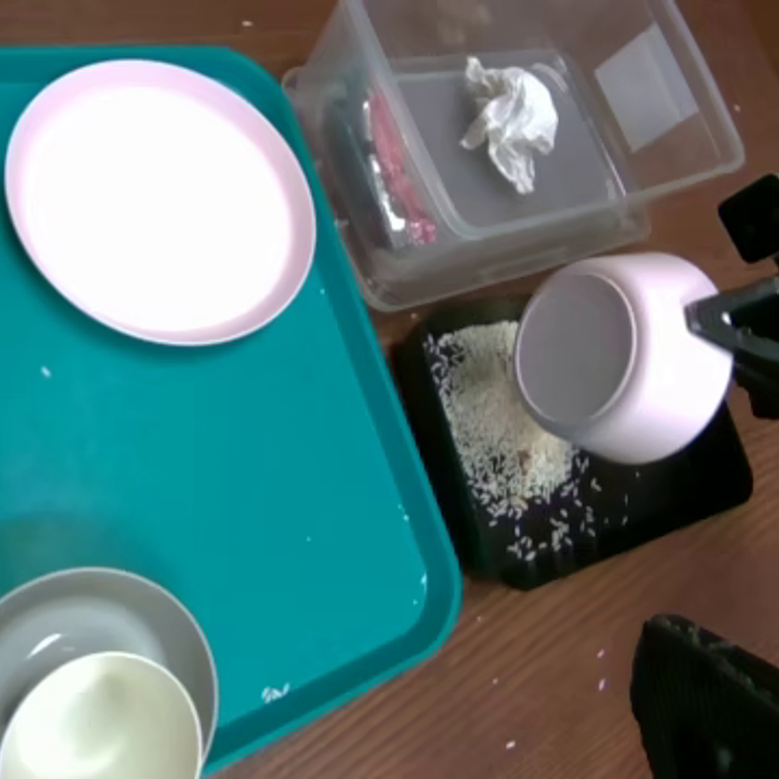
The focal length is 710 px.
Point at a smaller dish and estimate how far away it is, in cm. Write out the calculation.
Location: (156, 185)
Endpoints: (45, 88), (273, 316)
Size in pixels = √((273 - 45)² + (316 - 88)²) = 322 px
Physical size ≈ 18.4 cm
Depth = focal length · physical size / size in pixels = 710 · 18.4 / 322 = 40.6 cm
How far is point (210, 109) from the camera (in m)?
0.45
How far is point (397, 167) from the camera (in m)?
0.43
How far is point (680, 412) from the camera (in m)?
0.35
